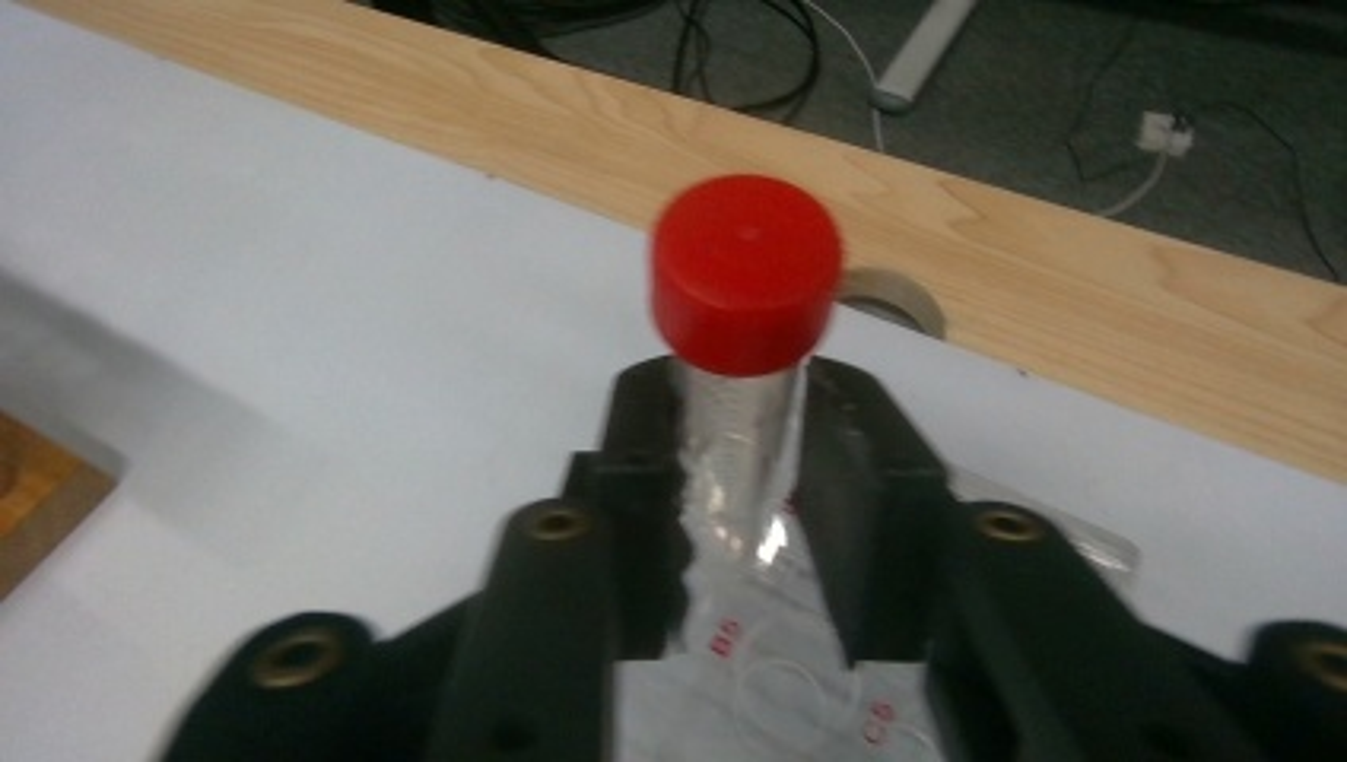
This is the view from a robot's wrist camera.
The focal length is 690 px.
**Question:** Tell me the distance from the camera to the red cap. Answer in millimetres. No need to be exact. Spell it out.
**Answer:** sixty millimetres

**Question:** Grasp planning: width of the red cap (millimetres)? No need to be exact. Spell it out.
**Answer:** sixteen millimetres

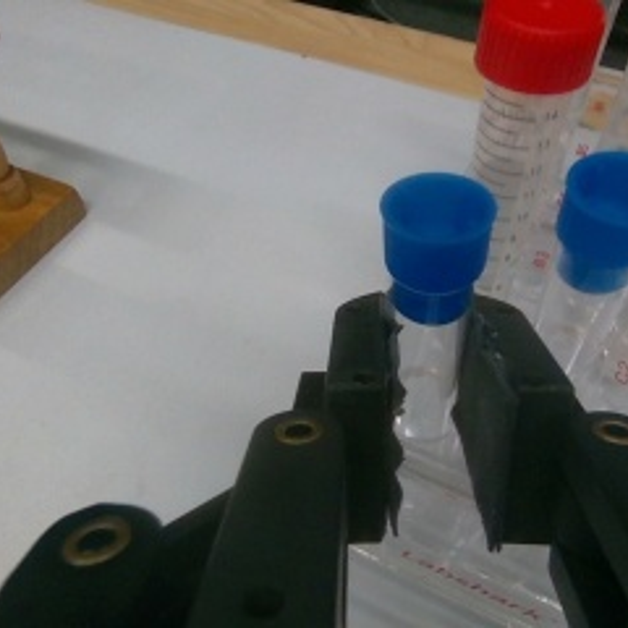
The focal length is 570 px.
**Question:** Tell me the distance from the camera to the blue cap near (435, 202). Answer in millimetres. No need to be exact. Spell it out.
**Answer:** sixty-nine millimetres

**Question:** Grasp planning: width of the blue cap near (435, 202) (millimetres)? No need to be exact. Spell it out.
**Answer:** twelve millimetres

